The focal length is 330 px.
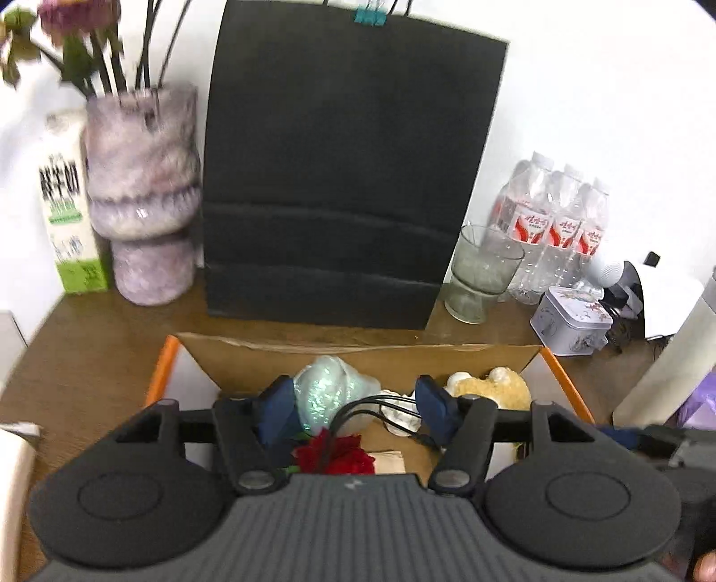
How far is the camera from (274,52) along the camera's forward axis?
0.211 metres

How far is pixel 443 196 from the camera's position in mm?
295

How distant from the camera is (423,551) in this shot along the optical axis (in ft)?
0.128

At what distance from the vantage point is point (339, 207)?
29.9cm

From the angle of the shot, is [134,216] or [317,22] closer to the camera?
[317,22]

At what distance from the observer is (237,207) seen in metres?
0.285

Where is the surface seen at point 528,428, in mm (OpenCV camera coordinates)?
(47, 35, 78)

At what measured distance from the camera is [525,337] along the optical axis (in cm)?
40.5

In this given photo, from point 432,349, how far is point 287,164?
19.9 centimetres

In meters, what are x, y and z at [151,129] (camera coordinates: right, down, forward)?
(-0.178, -0.148, 0.223)

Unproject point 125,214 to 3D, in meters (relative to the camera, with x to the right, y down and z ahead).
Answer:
(-0.217, -0.080, 0.254)

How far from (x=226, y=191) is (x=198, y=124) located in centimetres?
9.9

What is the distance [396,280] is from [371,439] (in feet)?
0.542

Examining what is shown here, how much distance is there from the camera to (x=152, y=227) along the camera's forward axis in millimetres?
274

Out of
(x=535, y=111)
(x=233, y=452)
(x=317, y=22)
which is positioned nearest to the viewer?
(x=233, y=452)

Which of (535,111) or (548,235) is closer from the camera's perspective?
(535,111)

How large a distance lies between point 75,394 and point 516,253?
1.771 ft

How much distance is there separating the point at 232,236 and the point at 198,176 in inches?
3.26

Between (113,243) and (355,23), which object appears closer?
(355,23)

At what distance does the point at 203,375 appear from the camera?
0.240 meters

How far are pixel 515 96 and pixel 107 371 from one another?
55.0 centimetres

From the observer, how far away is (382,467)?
22.9cm

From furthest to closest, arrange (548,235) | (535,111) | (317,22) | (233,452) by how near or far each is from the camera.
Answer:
1. (548,235)
2. (535,111)
3. (317,22)
4. (233,452)
